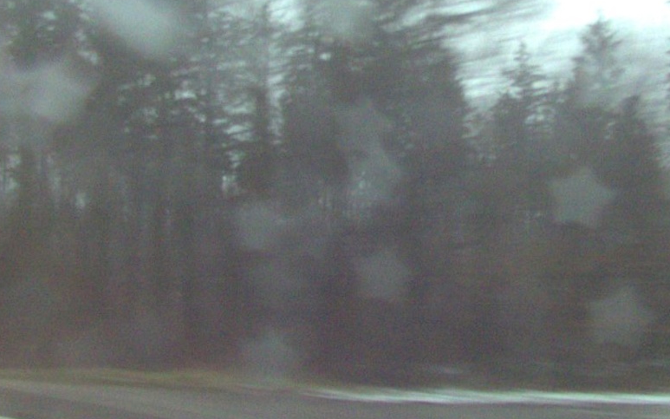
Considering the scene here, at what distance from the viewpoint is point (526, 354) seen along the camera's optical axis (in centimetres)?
1670

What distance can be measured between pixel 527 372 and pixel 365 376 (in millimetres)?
3270

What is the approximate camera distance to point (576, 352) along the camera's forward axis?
686 inches

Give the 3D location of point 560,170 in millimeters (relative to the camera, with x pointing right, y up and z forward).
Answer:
(4954, 805, 19004)

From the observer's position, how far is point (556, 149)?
802 inches

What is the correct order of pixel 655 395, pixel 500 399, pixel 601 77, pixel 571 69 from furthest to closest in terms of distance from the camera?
pixel 571 69 > pixel 601 77 > pixel 655 395 > pixel 500 399

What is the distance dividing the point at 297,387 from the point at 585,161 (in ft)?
29.8

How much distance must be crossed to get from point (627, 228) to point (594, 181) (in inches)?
53.9

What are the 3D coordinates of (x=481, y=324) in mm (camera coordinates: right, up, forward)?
(2851, -2163, 16712)

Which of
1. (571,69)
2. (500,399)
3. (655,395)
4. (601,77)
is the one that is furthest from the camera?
(571,69)

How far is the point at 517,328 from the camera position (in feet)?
56.5

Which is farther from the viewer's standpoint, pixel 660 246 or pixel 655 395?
pixel 660 246

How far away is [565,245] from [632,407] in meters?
7.18

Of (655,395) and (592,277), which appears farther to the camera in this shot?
(592,277)

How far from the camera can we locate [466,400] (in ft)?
45.6

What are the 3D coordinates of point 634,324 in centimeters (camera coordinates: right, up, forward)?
(631, -237, 1811)

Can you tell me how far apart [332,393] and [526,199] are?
300 inches

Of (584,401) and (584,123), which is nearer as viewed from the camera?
(584,401)

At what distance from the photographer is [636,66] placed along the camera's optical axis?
17.9m

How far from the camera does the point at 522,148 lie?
812 inches

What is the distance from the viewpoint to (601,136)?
2025 cm

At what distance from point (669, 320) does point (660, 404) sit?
8487 millimetres

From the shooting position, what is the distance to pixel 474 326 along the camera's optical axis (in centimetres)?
1948
